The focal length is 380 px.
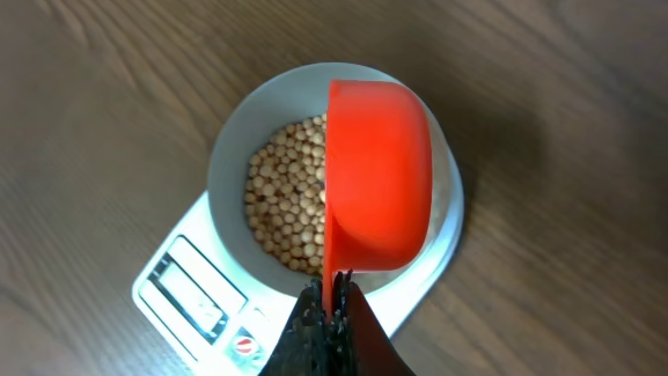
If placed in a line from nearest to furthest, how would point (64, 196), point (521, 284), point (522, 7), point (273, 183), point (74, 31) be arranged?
point (273, 183) → point (521, 284) → point (522, 7) → point (64, 196) → point (74, 31)

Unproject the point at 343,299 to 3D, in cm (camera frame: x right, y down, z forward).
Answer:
(0.2, 2.5, 8.6)

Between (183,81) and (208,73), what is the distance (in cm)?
2.3

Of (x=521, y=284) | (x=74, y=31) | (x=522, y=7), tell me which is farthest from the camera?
(x=74, y=31)

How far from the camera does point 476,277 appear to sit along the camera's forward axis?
241 millimetres

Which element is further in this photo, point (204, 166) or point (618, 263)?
point (204, 166)

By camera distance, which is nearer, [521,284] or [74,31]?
[521,284]

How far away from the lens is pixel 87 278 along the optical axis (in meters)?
0.282

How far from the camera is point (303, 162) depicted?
22.1 centimetres

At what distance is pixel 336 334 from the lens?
7.1cm

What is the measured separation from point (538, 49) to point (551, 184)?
0.096m

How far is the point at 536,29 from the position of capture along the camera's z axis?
266 mm

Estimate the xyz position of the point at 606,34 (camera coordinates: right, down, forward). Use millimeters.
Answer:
(184, -105, 258)

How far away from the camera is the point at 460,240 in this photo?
24.6 cm

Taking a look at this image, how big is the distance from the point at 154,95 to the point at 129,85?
2.8 centimetres

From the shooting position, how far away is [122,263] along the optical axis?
0.919 feet

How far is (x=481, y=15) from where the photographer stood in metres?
0.274

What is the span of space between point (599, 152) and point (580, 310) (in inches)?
3.93

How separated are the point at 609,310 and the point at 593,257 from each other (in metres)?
0.031

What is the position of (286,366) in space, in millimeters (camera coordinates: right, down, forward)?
(-8, 29, 61)

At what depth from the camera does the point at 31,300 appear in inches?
11.27

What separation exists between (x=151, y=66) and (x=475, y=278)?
30.0cm
